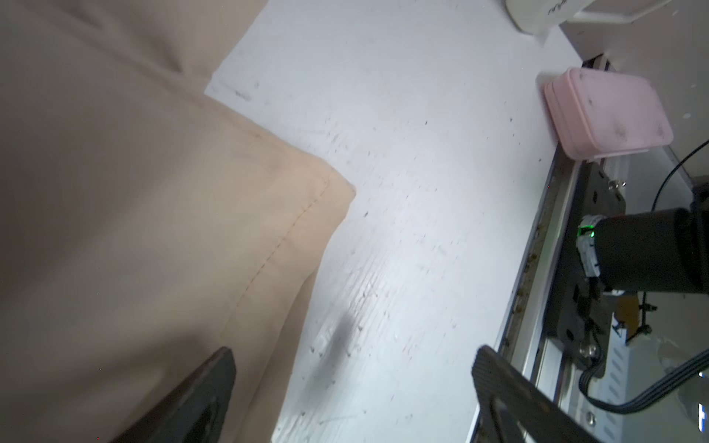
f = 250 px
Query: what's the forward distance to the beige cloth located at [171, 220] from the fingertips along the gripper's pointing direction
I need it in meters.
Result: Approx. 0.040 m
Query: To center the beige cloth located at [171, 220] on the gripper's axis, what sideways and vertical motion is required, in meters?
Result: 0.081 m left / 0.035 m up
